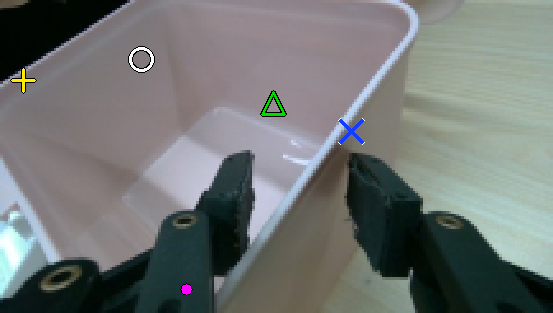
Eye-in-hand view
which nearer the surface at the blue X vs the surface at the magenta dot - The surface at the magenta dot.
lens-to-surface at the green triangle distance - 25.3 centimetres.
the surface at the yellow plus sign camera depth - 18.6 centimetres.
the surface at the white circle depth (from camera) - 23.7 centimetres.
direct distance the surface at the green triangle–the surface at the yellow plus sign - 17.7 centimetres.
